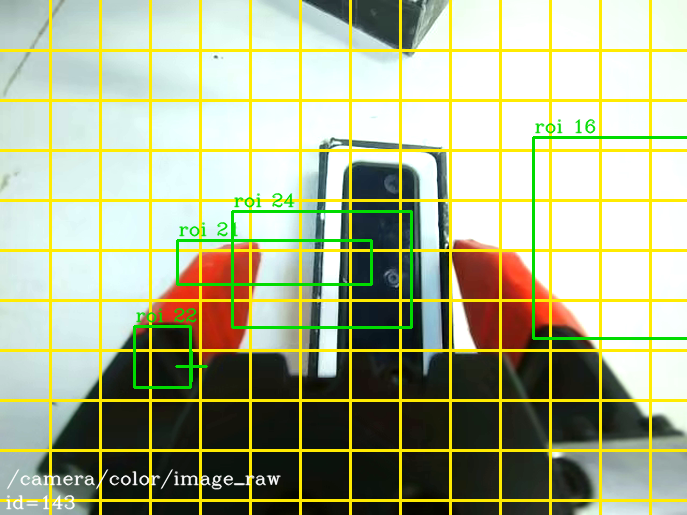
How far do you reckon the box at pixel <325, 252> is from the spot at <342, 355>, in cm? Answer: approx. 3.6 cm
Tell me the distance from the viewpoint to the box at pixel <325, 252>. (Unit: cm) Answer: approx. 11.3 cm
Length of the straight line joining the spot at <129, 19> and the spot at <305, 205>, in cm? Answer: approx. 12.7 cm
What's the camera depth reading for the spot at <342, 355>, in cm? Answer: approx. 10.7 cm
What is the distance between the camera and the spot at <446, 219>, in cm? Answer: approx. 11.8 cm
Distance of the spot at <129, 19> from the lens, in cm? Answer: approx. 14.8 cm
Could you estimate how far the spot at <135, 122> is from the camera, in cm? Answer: approx. 13.8 cm
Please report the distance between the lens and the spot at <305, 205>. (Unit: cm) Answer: approx. 13.6 cm
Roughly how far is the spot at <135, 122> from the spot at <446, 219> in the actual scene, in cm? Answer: approx. 13.8 cm
